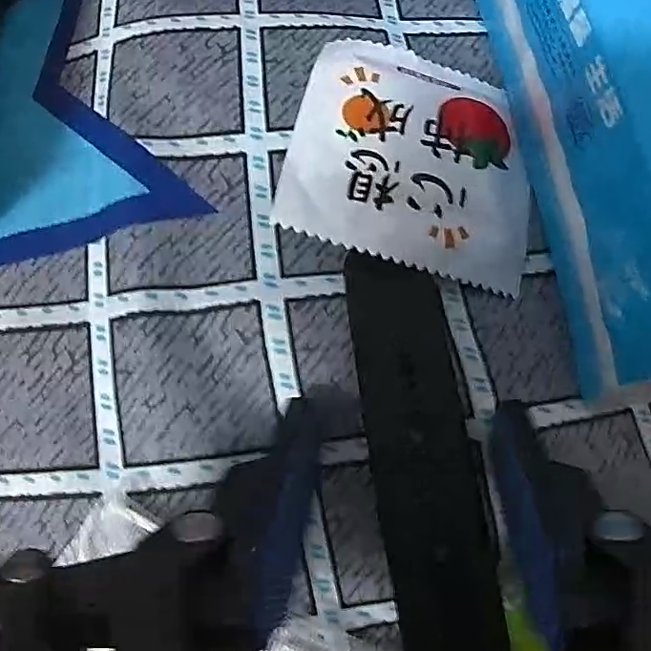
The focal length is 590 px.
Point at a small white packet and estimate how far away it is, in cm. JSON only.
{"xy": [401, 166], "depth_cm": 14.8}
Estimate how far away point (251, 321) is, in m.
0.128
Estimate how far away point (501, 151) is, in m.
0.156
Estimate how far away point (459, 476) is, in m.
0.119
